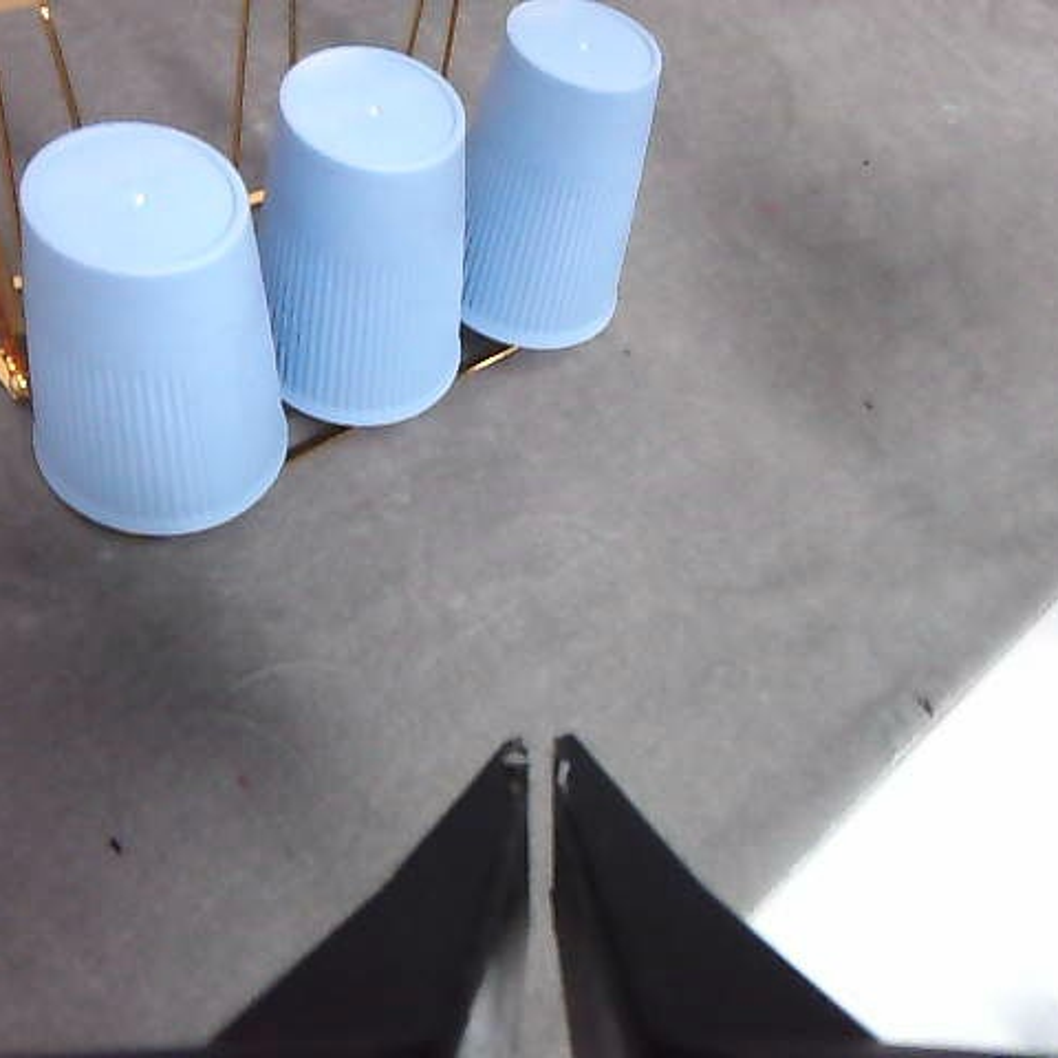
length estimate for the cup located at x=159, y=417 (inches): 5
